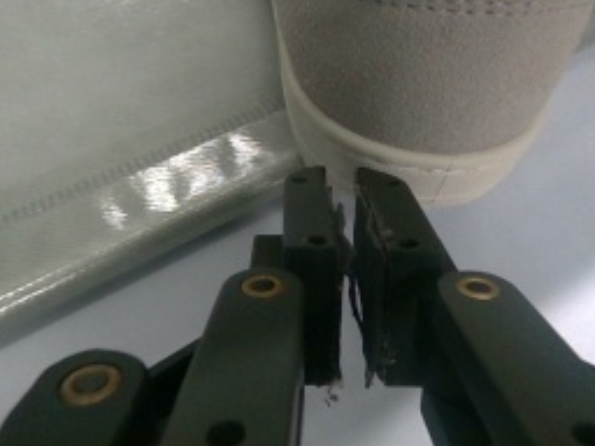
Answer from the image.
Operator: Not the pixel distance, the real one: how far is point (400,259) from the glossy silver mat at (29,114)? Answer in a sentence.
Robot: They're about 10.9 cm apart.
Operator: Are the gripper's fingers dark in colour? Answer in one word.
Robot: Yes
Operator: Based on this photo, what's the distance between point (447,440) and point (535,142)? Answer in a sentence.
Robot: It comes to 10.7 cm.
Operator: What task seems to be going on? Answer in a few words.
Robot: Reaching toward a beige fabric-like object
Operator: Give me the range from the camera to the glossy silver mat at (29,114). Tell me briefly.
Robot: 13.4 cm.
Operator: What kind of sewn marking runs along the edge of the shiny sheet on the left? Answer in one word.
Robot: Stitching
